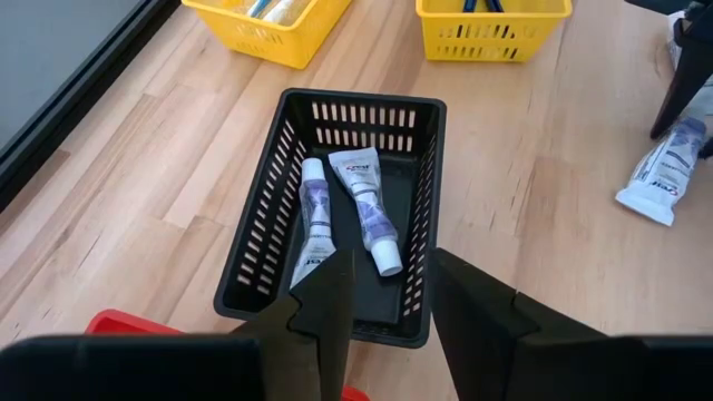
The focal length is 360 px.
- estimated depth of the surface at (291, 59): 31.9 cm
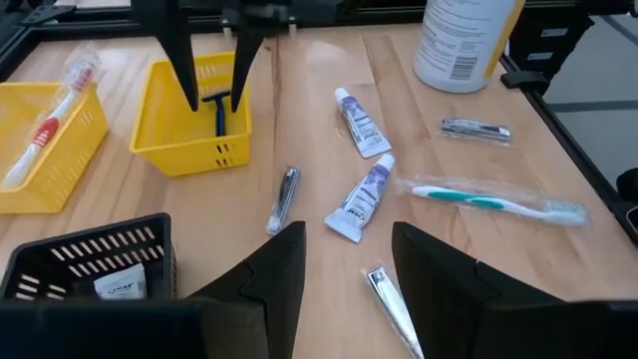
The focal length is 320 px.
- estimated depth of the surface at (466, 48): 38.0 cm
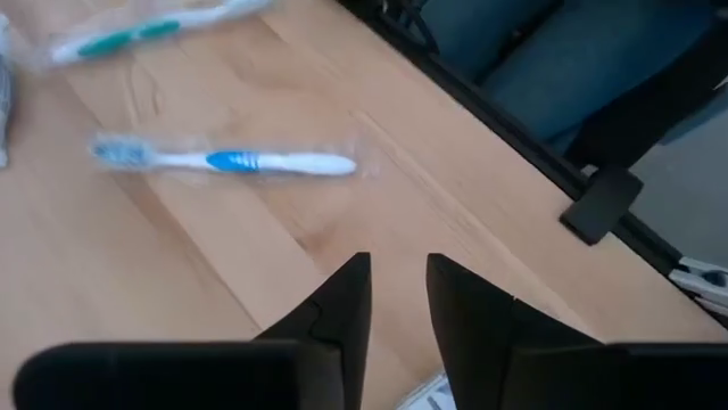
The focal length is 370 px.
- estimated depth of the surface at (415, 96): 26.3 cm
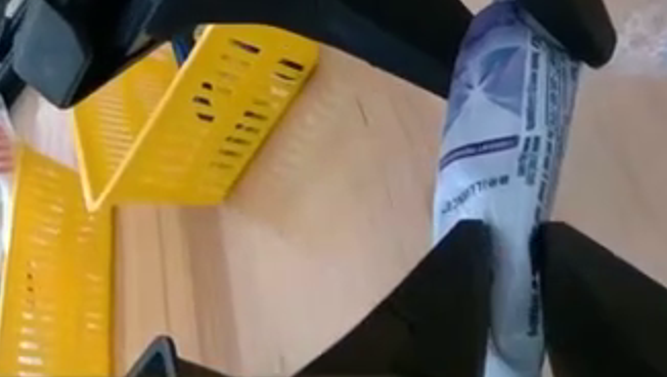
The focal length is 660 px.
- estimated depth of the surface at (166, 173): 29.7 cm
